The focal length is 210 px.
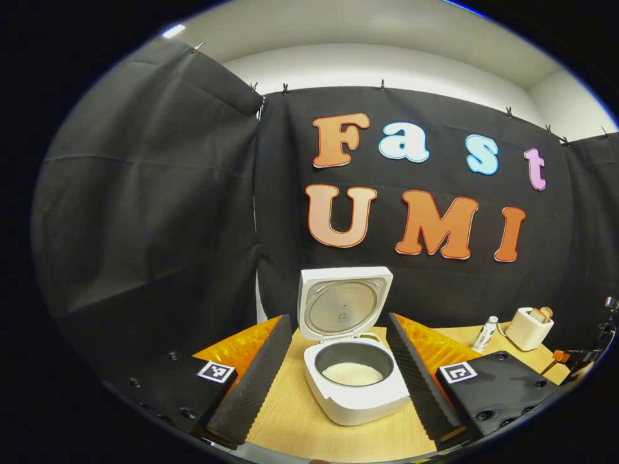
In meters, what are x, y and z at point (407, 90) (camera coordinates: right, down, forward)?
(0.482, -0.868, 0.754)

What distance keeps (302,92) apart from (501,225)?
133.4cm

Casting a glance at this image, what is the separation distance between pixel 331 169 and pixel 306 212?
26.7 centimetres

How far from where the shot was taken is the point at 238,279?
95.1 centimetres

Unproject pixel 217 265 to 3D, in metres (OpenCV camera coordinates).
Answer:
(-0.402, 0.164, 0.821)

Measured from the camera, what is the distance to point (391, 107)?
79.0 cm

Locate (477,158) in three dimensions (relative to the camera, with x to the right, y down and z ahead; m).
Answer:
(0.767, -0.401, 0.661)

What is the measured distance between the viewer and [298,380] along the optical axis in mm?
480

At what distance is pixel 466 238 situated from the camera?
71.3 cm

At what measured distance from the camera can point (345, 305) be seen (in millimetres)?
464

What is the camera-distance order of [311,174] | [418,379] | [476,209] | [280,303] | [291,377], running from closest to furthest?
[418,379], [291,377], [476,209], [311,174], [280,303]

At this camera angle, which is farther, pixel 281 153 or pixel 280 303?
pixel 280 303

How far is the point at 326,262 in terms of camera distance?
0.984 m

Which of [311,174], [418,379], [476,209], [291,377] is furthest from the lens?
[311,174]

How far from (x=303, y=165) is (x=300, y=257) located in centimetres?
53.3

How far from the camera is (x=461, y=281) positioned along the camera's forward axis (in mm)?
732

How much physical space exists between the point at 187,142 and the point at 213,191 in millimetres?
263

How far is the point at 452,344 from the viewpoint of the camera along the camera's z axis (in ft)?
0.265

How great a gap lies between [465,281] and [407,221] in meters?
0.442

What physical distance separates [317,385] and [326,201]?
819 mm

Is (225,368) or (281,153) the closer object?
(225,368)

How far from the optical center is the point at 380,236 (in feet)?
2.823

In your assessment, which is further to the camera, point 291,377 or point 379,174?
point 379,174
